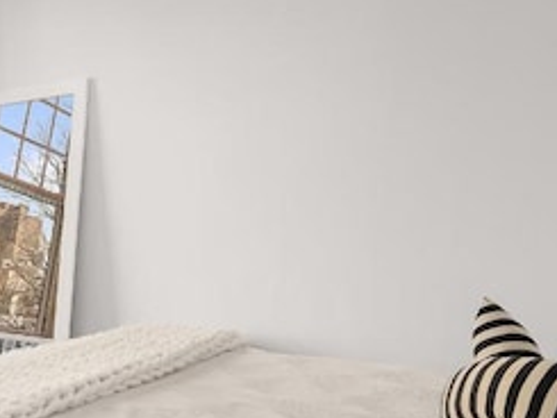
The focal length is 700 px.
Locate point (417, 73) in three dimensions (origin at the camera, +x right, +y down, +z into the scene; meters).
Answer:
(0.43, -0.44, 2.34)

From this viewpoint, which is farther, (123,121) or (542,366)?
(123,121)

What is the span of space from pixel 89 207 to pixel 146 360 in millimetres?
1213

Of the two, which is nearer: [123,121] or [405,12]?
[405,12]

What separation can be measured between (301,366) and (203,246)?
0.79m

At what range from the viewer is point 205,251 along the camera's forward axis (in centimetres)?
270

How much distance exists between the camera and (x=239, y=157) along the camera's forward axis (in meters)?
2.63

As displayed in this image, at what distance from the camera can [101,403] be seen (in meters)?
1.64

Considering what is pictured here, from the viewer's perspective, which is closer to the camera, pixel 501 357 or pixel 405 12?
pixel 501 357

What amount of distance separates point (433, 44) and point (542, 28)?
315 millimetres

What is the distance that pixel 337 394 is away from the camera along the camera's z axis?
1803 millimetres

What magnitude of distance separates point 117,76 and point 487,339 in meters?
2.03

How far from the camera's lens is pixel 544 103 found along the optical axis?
216 cm

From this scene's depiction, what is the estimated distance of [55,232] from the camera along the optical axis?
2.96 meters

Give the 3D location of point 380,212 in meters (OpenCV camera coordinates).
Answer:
(0.33, 0.01, 2.38)

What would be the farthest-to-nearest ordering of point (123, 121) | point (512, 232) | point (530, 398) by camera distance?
point (123, 121) → point (512, 232) → point (530, 398)

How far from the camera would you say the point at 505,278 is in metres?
2.20

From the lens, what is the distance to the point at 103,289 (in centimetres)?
291

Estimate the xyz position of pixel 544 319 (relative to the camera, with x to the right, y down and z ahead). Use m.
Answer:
(0.77, 0.33, 2.15)

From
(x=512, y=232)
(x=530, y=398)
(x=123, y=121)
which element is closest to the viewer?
(x=530, y=398)

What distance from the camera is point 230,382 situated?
190 centimetres

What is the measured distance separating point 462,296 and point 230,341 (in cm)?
75

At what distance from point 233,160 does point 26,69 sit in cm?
122
